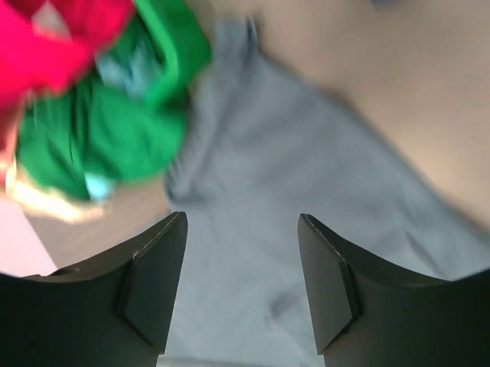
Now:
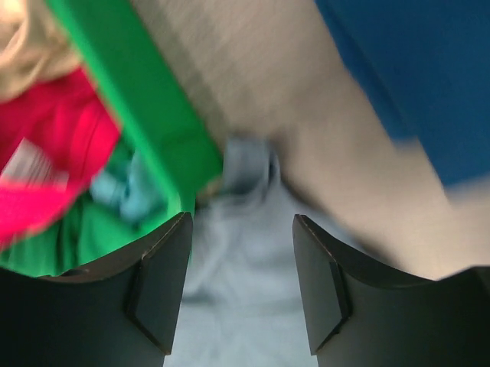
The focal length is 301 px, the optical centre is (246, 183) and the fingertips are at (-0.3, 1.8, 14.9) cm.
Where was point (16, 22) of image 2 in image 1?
out of view
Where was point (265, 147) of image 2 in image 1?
[245, 22]
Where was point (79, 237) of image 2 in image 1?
[89, 114]
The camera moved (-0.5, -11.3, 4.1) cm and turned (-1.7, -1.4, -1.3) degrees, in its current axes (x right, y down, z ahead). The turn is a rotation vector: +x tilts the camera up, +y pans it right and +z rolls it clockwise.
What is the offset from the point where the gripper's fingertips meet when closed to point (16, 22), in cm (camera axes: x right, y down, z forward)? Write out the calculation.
Same point in image 1: out of view, so can't triangulate
Depth ≈ 16.1 cm
Right of the camera = (x - centre x) * depth / focal length = (16 - 246) * 16.1 / 301 = -12.3 cm
Down from the camera = (y - centre y) * depth / focal length = (22 - 183) * 16.1 / 301 = -8.6 cm
From the fingertips = (right, down, depth) - fingertips = (-12.3, -8.6, 16.1) - (-0.3, 1.8, 14.9) = (-12.0, -10.4, 1.2) cm
Between the fingers? no
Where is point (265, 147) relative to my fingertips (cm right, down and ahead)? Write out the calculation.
Same point in image 1: (245, 22)
Lens distortion: small
Without the rotation = (245, 22) rotated by (1.7, 1.4, 1.3) degrees = (256, 10)
Disparity in y = 10 - 147 = -137 px
Pixels from centre = 10 - 183 = -173 px
Depth = (focal length * move down - pixels from centre * move ahead) / disparity = (301 * (-11.3) - (-173) * 4.1) / (-137) = (-3401.3 - (-709.3)) / (-137) = -2692 / (-137) = 19.6 cm
Right of the camera = (x - centre x) * depth / focal length = (265 - 246) * 19.6 / 301 = 1.2 cm
Down from the camera = (y - centre y) * depth / focal length = (147 - 183) * 19.6 / 301 = -2.3 cm
From the fingertips = (right, down, depth) - fingertips = (1.2, -2.3, 19.6) - (-0.3, 1.8, 14.9) = (1.5, -4.1, 4.7) cm
Between the fingers? no
